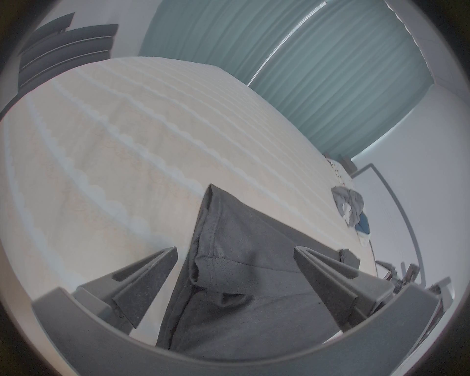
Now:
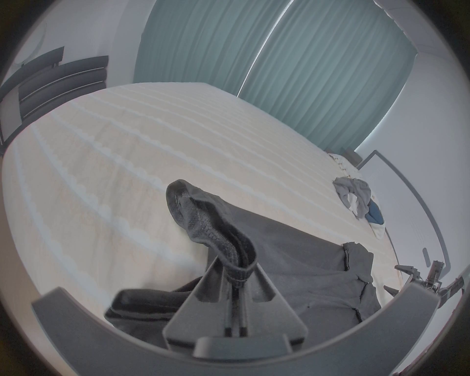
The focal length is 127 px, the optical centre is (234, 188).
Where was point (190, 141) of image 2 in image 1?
[221, 138]
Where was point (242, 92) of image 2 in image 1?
[254, 82]
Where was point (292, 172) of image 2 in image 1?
[304, 179]
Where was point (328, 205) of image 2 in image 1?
[329, 214]
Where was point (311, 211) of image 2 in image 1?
[318, 219]
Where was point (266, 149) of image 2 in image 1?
[283, 153]
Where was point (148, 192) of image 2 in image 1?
[190, 199]
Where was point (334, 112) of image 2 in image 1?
[339, 119]
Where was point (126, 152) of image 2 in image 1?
[154, 144]
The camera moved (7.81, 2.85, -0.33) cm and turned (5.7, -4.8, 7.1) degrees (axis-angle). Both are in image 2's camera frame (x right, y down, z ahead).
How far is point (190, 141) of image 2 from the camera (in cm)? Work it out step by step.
Match in image 1: (221, 138)
Lens distortion: small
With the camera's turn undone = (221, 138) rotated by (-5.7, 4.8, -7.1) degrees = (227, 154)
Shift in x = 227 - 190 = 37 px
Pixels from centre = 227 - 234 = -7 px
Depth = (focal length × move right - pixels from centre × move ahead) / shift = (127 × 7.81 - (-7) × (-0.33)) / 37 = (991.87 - 2.31) / 37 = 989.56 / 37 = 26.7 cm
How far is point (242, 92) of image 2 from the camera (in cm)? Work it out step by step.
Match in image 1: (254, 82)
Lens distortion: too large to triangulate
Depth ≈ 123.5 cm
